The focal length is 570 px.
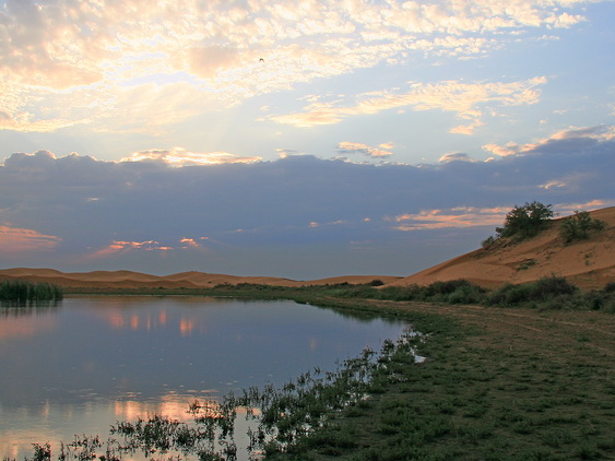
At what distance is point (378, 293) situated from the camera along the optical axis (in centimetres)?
4923

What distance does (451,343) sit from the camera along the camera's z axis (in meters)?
17.0

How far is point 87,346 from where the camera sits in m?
16.4

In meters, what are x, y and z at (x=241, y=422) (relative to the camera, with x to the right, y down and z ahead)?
(-0.97, 2.83, 8.66)

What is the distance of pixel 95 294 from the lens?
59441mm

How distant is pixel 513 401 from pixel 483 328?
1207cm

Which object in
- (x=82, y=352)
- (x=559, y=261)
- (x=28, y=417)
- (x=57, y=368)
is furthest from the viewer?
(x=559, y=261)

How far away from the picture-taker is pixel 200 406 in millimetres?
9410

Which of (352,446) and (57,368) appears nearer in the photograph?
(352,446)

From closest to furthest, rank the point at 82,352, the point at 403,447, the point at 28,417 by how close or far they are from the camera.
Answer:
the point at 403,447, the point at 28,417, the point at 82,352

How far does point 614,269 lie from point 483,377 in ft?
83.1

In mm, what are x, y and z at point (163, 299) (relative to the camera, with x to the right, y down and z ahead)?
(-12284, 5876, 49228)

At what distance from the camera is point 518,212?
52.1 meters

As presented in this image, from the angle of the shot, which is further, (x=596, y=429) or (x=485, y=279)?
(x=485, y=279)

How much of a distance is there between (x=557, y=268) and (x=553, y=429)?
33.9 meters

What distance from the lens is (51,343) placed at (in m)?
17.0

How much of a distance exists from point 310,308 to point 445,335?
19330 mm

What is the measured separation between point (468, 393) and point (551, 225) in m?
43.6

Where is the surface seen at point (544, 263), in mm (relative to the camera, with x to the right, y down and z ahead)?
(16955, 2354, 41004)

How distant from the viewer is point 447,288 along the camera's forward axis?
39969 mm

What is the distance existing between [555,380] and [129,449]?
24.9ft

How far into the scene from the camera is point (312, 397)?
994 centimetres
